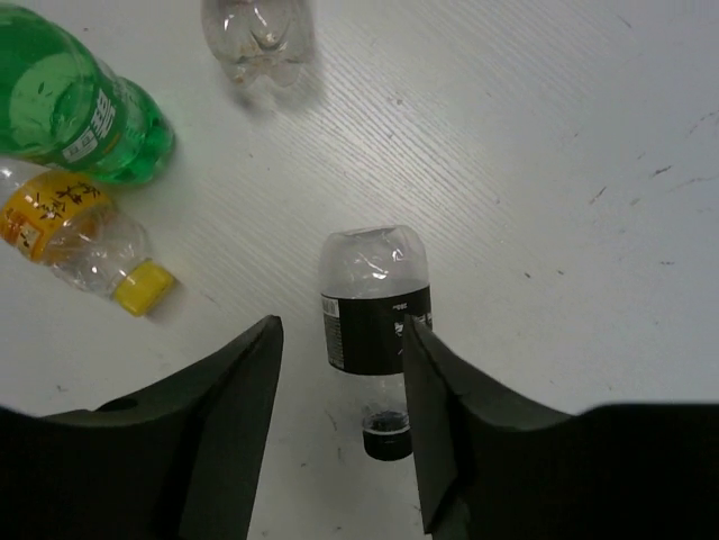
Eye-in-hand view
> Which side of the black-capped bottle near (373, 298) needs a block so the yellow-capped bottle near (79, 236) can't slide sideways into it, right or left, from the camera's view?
left
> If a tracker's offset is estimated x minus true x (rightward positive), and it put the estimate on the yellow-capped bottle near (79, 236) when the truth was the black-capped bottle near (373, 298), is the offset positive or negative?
negative
